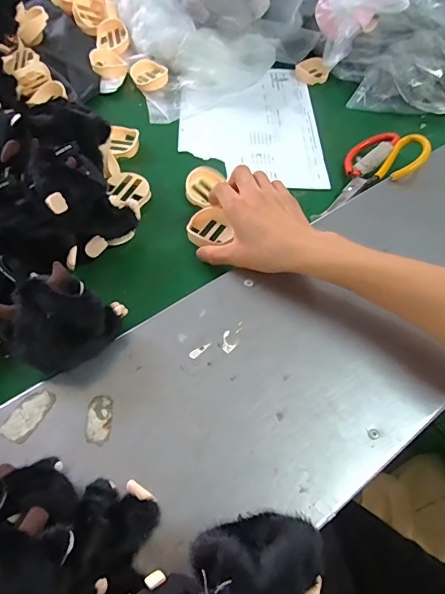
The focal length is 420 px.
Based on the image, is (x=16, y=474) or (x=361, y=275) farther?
(x=361, y=275)

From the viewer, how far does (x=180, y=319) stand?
0.431m

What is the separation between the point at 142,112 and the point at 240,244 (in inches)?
12.95

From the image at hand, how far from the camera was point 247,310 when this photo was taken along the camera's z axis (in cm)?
43.6

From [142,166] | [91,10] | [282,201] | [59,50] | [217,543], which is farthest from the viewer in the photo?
[91,10]

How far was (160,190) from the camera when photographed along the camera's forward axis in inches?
21.70

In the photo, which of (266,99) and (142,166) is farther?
(266,99)

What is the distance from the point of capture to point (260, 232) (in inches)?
16.77

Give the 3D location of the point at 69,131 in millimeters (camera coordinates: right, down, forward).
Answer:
(-179, -193, 491)

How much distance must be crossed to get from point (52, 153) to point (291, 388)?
351 millimetres

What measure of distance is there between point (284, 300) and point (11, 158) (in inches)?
13.16

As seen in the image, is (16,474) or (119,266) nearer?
(16,474)

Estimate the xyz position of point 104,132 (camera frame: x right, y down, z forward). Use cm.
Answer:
(-14.2, -19.8, 50.7)

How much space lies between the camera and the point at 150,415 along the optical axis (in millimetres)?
377

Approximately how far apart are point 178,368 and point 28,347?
0.442ft

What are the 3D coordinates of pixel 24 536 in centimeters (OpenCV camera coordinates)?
(-12.4, 14.9, 26.3)

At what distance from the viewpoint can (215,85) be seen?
66.3 cm

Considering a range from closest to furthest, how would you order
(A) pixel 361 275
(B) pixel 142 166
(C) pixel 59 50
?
(A) pixel 361 275 → (B) pixel 142 166 → (C) pixel 59 50

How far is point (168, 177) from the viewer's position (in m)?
0.562

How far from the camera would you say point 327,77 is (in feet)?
2.351

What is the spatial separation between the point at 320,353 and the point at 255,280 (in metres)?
0.105

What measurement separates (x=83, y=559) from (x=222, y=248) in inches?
11.85

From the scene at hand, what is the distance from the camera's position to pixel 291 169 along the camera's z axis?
600mm
